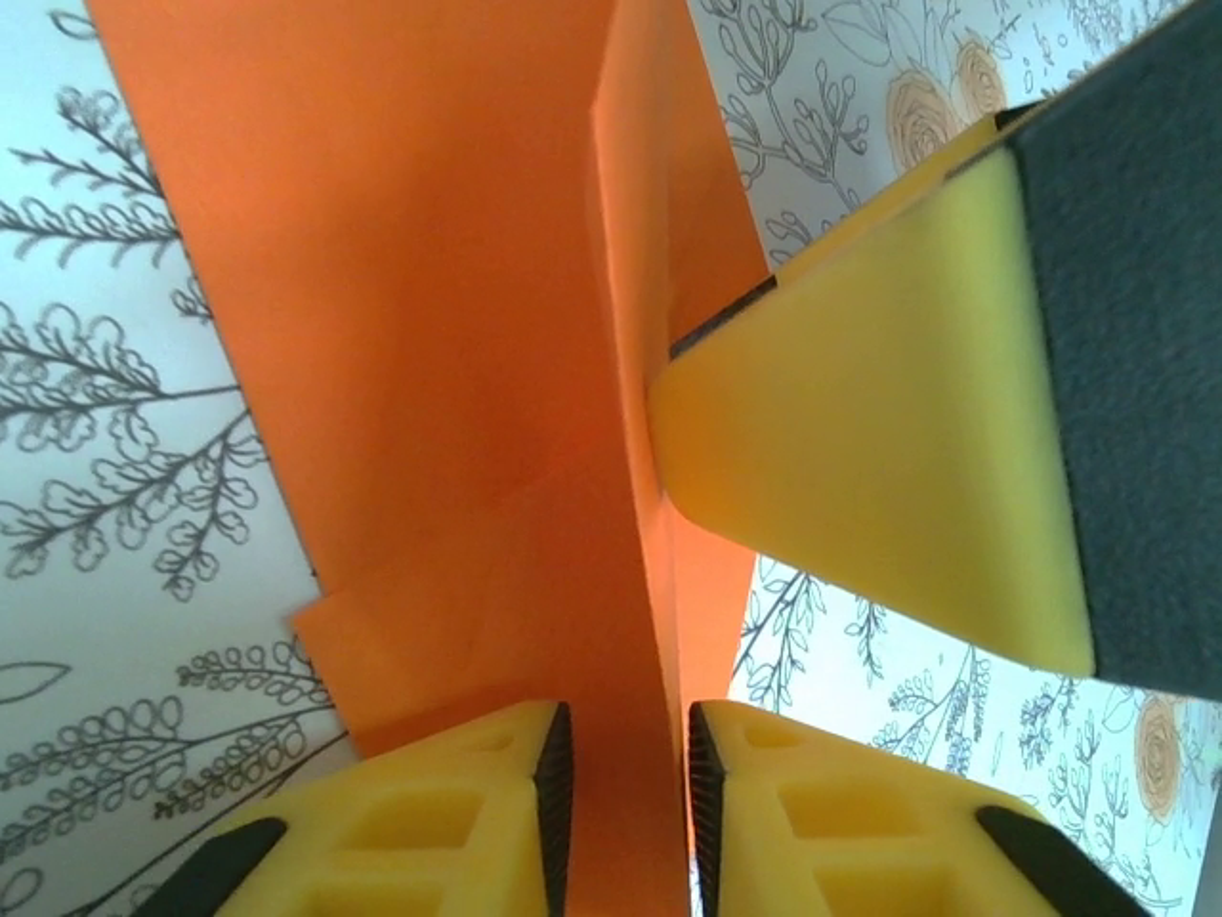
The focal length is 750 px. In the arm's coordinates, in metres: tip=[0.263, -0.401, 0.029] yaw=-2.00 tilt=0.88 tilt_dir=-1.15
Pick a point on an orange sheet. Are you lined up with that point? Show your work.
Orange sheet: at (455, 214)
Where the gripper would land if it went straight down: (631, 732)
Error right in the image ≈ -0.027 m
Error up in the image ≈ 0.060 m
Image right, in the arm's axes = (cos(yaw), sin(yaw)) = (cos(-2.00), sin(-2.00)) = (-0.416, -0.909)
Image up, in the arm's axes = (-sin(yaw), cos(yaw)) = (0.909, -0.416)
Move = error right × image right + error up × image up = -0.027 × (-0.416, -0.909) + 0.060 × (0.909, -0.416) = (0.066, 0.000) m
Goal = tip + move = (0.263, -0.401) + (0.066, 0.000) = (0.329, -0.401) m
Distance to move = √(0.066² + 0.000²) = 0.066 m
Lined up (within 0.02 m)? 0.066 ≥ 0.02, so no
